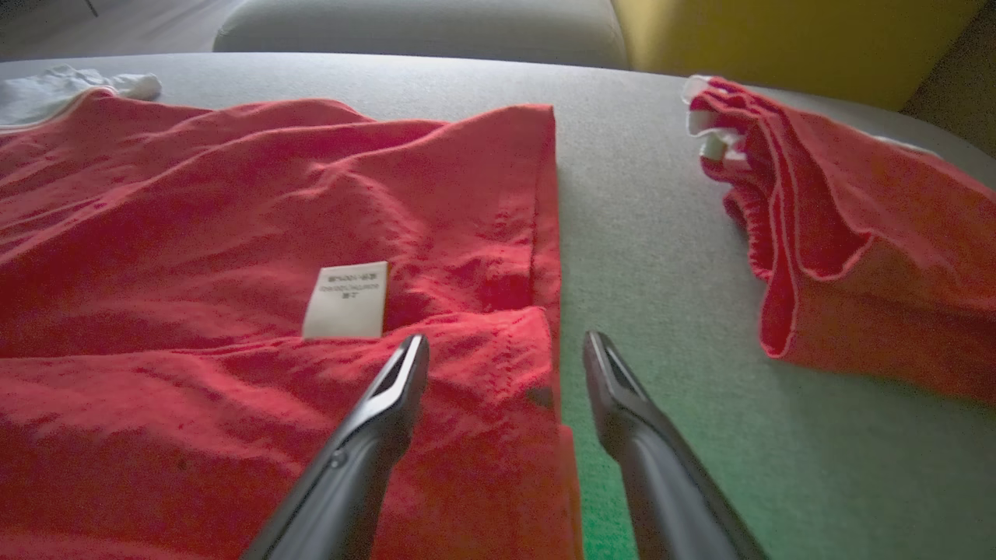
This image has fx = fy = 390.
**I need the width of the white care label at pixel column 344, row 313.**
0.028 m

